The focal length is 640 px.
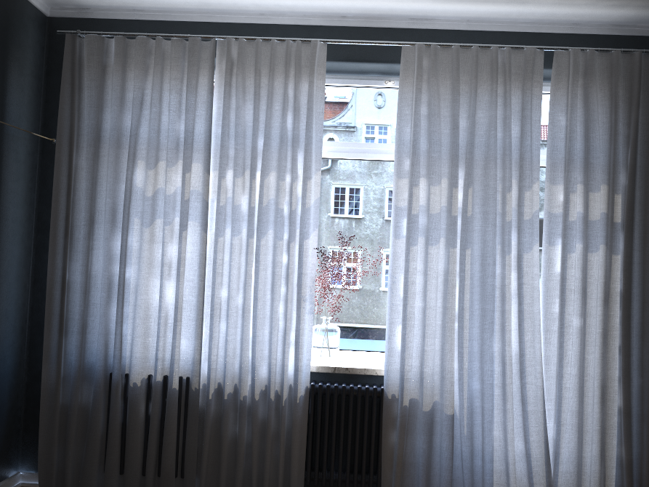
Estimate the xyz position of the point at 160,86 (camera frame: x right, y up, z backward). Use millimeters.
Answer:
(-986, 944, -3905)

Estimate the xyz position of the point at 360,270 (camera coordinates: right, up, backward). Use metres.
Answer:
(0.24, -0.17, -4.17)

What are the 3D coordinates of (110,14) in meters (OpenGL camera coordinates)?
(-1.35, 1.45, -4.12)

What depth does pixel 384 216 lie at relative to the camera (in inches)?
165

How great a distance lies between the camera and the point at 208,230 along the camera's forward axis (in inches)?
151

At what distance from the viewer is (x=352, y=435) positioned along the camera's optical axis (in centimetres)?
390

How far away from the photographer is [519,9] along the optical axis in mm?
3803

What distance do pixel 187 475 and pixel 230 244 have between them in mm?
1376

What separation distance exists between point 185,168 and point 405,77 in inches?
55.7

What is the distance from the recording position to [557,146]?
3771 millimetres

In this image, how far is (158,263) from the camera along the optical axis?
389cm

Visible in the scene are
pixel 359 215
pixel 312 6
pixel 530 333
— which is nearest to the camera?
pixel 530 333

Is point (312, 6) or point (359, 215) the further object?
point (359, 215)

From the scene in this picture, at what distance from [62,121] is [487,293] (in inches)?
107

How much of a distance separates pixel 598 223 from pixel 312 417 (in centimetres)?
200

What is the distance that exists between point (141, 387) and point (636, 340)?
2895mm

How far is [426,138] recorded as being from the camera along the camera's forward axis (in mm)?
3813

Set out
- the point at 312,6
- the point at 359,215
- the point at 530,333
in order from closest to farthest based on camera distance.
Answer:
the point at 530,333 → the point at 312,6 → the point at 359,215

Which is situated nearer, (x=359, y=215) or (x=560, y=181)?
(x=560, y=181)

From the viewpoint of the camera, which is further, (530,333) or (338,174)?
(338,174)

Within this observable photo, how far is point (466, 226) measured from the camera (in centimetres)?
372

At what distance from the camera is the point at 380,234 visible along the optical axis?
165 inches

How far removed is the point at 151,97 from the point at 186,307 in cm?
129
